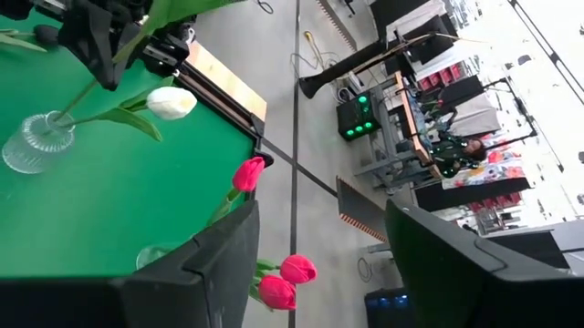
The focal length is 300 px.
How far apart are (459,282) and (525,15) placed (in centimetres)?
534.8

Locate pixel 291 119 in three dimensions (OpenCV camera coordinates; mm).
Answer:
(7, -412, 2873)

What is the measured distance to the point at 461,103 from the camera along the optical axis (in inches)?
148.56

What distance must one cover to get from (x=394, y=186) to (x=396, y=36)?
1.962m

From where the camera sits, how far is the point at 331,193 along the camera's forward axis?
2.990 m

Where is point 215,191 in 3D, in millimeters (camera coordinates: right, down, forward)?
(-180, 71, 712)

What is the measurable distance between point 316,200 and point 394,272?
1.628 meters

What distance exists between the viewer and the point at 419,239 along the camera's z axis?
3.16 inches

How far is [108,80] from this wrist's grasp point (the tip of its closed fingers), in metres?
0.280

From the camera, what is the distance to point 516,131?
347.9cm

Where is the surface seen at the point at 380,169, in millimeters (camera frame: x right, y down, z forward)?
(1136, 83, 3734)

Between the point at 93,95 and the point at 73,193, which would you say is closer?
the point at 73,193

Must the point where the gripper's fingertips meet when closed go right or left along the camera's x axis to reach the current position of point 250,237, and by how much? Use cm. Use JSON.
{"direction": "left", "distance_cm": 2.3}

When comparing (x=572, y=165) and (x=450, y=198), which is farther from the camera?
(x=450, y=198)

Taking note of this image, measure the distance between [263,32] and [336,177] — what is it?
170.2cm

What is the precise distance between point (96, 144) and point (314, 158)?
2507 millimetres

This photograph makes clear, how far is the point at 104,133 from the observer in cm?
55.1

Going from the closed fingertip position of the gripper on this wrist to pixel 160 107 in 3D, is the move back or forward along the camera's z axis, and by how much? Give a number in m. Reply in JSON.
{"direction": "forward", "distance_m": 0.175}

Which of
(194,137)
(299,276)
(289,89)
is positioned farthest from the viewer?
(289,89)

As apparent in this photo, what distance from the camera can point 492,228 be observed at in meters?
4.234

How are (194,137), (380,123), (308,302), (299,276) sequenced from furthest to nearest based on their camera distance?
(380,123), (308,302), (194,137), (299,276)

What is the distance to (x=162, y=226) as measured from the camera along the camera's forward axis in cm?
57.7

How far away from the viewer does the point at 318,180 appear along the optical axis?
2.885 meters

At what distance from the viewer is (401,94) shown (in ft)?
11.476

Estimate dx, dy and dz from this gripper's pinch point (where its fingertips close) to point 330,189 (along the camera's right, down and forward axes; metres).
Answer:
(0.394, 0.252, 2.898)

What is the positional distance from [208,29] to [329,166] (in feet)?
5.696

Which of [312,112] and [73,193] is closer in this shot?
[73,193]
